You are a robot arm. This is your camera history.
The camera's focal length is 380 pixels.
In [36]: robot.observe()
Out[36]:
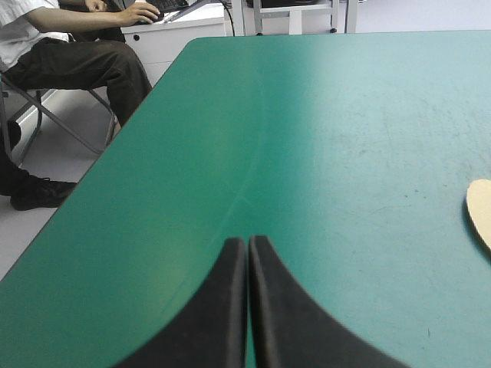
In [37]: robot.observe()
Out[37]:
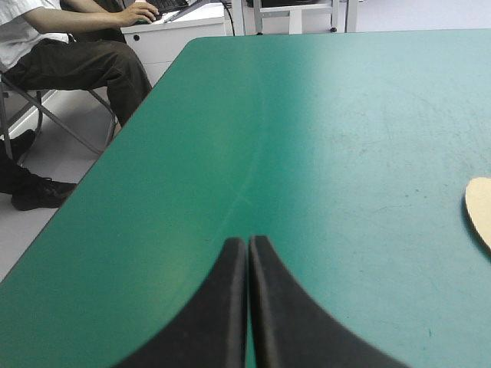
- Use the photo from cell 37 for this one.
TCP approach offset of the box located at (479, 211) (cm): 21
